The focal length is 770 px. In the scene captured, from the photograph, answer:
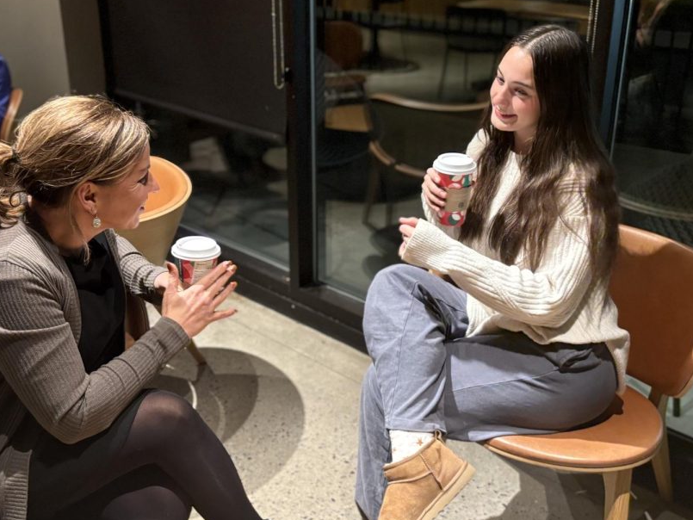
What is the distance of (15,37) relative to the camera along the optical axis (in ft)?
12.5

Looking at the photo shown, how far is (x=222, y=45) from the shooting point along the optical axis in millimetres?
3078

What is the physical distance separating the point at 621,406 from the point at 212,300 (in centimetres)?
100

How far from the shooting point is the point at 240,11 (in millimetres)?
2939

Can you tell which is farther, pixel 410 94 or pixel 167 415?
pixel 410 94

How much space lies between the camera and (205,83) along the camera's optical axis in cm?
323

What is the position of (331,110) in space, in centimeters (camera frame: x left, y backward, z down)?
(6, -299, -59)

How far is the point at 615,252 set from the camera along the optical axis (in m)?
1.68

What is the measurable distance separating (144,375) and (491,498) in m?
1.21

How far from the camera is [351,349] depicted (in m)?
2.99

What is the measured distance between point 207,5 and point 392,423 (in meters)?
2.02

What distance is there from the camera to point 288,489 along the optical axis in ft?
7.47

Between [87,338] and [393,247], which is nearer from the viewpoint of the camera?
[87,338]

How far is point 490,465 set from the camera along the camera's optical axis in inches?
94.3

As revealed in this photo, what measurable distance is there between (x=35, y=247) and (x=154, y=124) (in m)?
2.49

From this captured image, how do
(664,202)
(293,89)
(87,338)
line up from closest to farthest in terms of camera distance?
1. (87,338)
2. (664,202)
3. (293,89)

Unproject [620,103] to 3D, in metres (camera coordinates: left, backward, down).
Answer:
(-0.77, -2.14, -0.44)

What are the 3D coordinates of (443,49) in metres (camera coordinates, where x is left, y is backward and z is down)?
(-0.35, -2.76, -0.77)

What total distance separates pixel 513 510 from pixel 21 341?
4.84 feet

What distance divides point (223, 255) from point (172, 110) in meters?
0.69

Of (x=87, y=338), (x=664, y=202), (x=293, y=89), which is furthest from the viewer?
(x=293, y=89)

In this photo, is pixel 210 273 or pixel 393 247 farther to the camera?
pixel 393 247

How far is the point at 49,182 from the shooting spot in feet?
4.53
